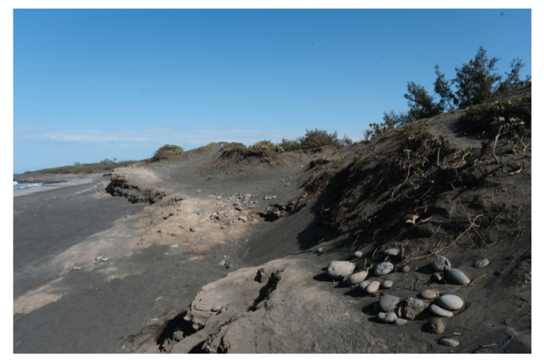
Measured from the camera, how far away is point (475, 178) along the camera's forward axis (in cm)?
529

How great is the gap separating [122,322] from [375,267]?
4.30 meters

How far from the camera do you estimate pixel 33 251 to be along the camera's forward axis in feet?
35.1

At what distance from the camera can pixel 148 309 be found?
6.55 metres

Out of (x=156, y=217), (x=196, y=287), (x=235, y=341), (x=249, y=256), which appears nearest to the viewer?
(x=235, y=341)

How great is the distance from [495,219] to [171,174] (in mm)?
19274

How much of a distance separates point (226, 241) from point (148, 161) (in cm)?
2341

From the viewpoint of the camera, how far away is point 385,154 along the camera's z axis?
358 inches

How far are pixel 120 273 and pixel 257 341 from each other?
569 centimetres

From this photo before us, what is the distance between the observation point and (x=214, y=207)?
1197 centimetres

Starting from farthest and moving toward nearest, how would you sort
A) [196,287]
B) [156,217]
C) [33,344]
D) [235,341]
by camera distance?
[156,217] > [196,287] > [33,344] > [235,341]

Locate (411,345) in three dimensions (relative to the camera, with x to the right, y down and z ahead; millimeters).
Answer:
(1241, 1456, 3236)

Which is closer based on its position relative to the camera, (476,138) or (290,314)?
(290,314)

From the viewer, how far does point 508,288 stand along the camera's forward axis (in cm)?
355

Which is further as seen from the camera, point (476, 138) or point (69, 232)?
point (69, 232)

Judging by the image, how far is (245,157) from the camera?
1916 cm

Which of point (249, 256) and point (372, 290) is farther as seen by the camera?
point (249, 256)

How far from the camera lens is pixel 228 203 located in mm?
12344

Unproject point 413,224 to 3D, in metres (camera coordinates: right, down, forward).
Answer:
(2.05, 0.62, 5.27)

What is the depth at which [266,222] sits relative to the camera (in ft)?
34.8

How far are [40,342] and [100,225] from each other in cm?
785

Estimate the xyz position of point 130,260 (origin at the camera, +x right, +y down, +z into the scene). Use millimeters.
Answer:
(-3535, 1958, 9078)

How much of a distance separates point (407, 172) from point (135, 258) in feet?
22.3
